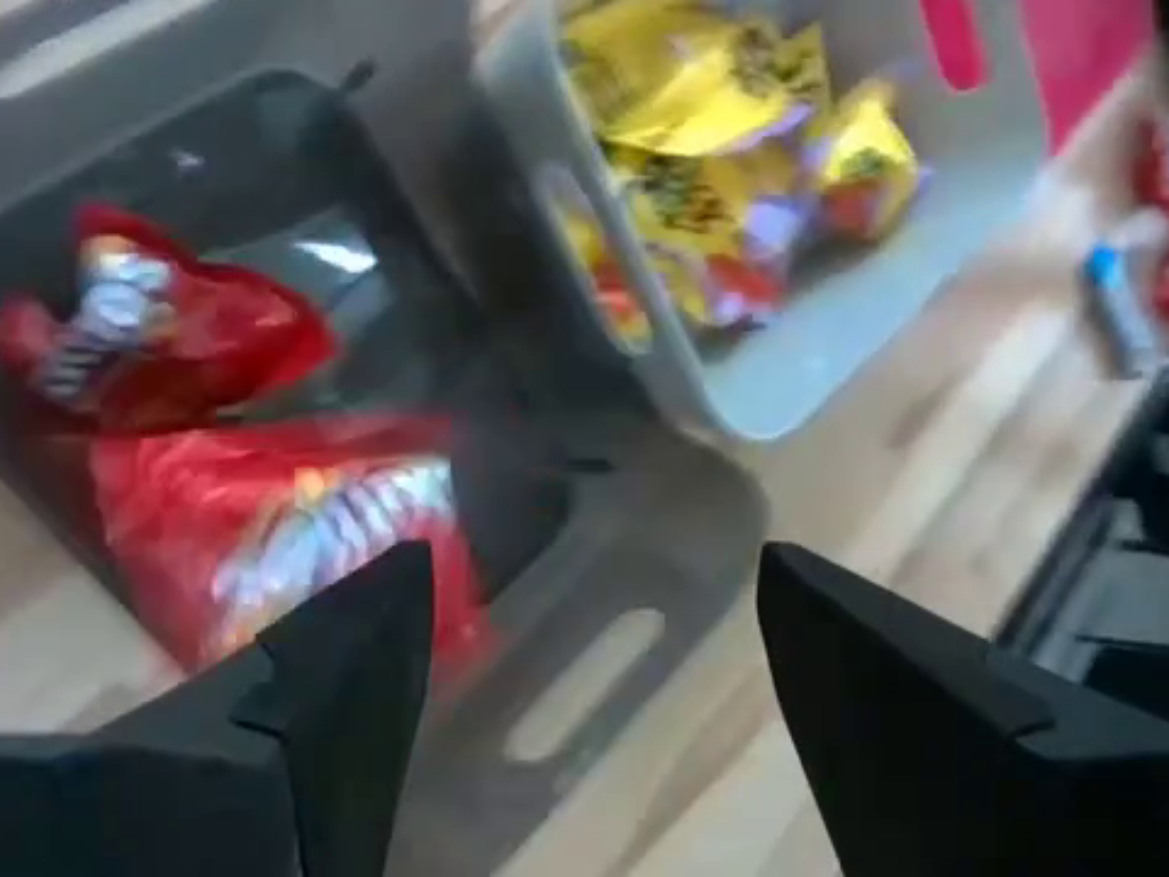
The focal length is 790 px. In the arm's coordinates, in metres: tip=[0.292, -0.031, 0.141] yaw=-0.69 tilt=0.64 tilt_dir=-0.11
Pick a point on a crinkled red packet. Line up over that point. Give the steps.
Crinkled red packet: pixel (179, 344)
Going straight down, the gripper lands at: (304, 503)
Gap right in the picture ≈ -0.041 m
Gap up in the picture ≈ 0.042 m
Picture right, in the arm's axes = (cos(yaw), sin(yaw)) = (cos(-0.69), sin(-0.69)) = (0.771, -0.637)
Picture up, in the arm's axes = (-sin(yaw), cos(yaw)) = (0.637, 0.771)
Move = gap right × picture right + gap up × picture up = -0.041 × (0.771, -0.637) + 0.042 × (0.637, 0.771) = (-0.005, 0.058) m
New position = tip + move = (0.292, -0.031) + (-0.005, 0.058) = (0.287, 0.027) m
Length of the move = √((-0.005)² + 0.058²) = 0.058 m
Already lined up (within 0.02 m)? 0.058 ≥ 0.02, so no
